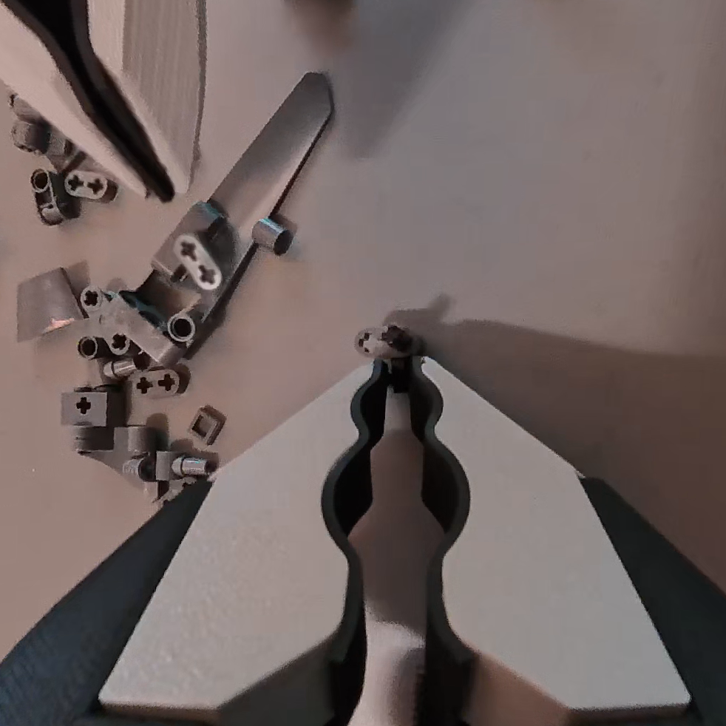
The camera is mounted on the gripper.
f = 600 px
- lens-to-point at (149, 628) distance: 7.0 cm
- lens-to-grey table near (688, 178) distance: 13.9 cm
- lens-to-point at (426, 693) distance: 14.2 cm
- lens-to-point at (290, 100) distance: 17.2 cm
